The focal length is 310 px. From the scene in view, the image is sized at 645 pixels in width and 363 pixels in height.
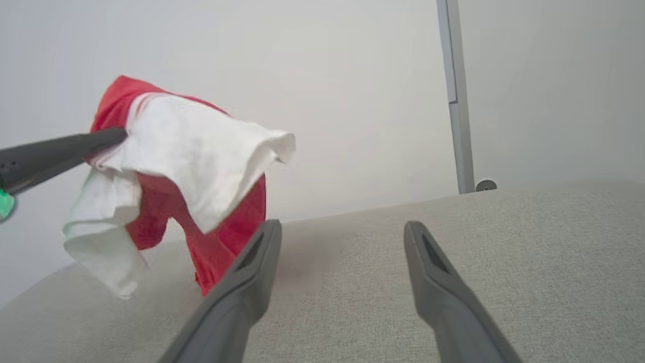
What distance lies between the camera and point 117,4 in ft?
1.986

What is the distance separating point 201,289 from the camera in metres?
0.395

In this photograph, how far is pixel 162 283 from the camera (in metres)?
0.445

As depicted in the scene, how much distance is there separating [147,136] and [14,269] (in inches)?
42.53

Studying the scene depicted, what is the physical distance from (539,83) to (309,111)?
1.471 ft

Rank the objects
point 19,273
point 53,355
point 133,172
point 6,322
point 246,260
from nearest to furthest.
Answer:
point 246,260, point 133,172, point 53,355, point 6,322, point 19,273

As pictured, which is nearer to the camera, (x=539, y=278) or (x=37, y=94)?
(x=539, y=278)

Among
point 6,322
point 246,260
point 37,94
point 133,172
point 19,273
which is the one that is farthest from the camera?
point 19,273

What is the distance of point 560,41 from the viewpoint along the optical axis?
0.532 meters

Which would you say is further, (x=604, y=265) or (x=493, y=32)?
(x=493, y=32)

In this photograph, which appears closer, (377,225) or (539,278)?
(539,278)

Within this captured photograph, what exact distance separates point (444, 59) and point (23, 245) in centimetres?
118.7

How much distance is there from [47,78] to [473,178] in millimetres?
957

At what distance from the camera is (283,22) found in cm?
57.0

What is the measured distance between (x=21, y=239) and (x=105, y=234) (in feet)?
3.073

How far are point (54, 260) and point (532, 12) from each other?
129.8cm

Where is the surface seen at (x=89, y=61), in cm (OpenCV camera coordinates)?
(-49.1, -25.4, 65.8)

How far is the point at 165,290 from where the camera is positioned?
422mm

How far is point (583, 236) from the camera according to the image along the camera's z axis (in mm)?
309

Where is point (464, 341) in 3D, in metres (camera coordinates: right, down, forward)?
(0.030, 0.034, 0.065)

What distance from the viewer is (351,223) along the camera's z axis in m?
0.453

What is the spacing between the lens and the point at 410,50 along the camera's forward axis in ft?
1.819

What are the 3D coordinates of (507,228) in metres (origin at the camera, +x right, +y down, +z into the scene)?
(0.214, 0.055, 0.350)
